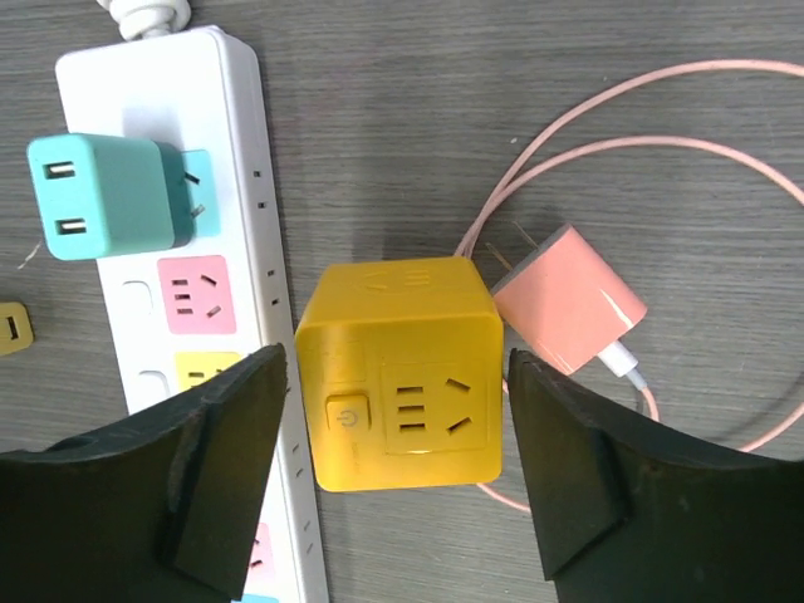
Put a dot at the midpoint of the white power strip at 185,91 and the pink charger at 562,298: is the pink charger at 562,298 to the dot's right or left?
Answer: right
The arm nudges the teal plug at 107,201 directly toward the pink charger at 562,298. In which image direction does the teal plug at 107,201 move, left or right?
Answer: right
